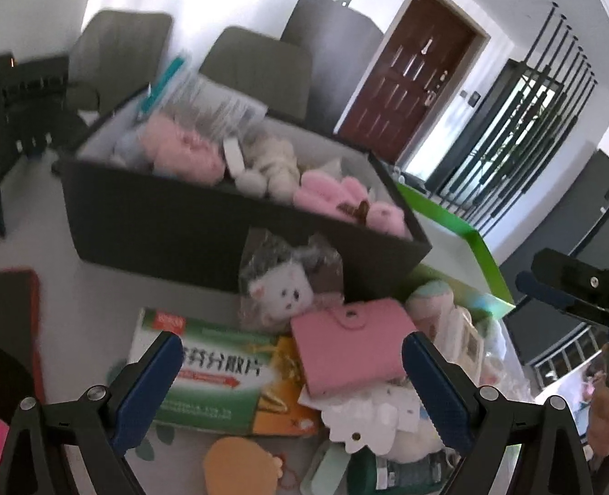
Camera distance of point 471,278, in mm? 435 mm or so.
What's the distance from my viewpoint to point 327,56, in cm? Roughly 96.5 cm.
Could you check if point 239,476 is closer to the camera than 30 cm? yep
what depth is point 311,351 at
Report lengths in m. Around 0.202 m.
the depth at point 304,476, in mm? It's about 166 mm away.
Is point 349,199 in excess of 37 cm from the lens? nope
